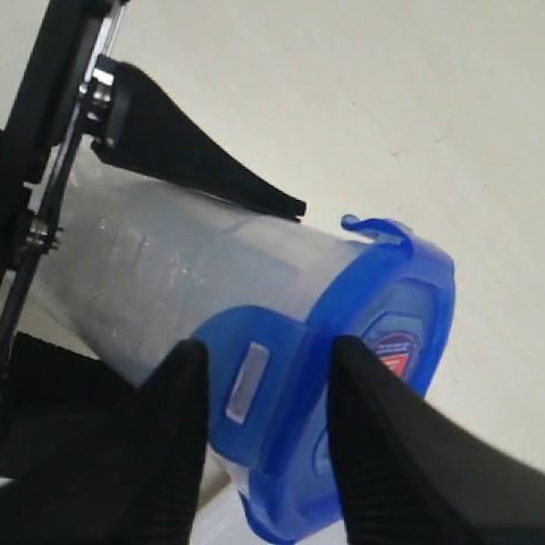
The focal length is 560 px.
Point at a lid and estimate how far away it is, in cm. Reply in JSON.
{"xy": [277, 447], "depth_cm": 11.4}
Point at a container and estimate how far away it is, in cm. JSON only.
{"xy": [161, 263], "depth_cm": 14.6}
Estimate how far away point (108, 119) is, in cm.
12.5
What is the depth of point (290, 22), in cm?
27.9
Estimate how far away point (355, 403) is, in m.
0.093
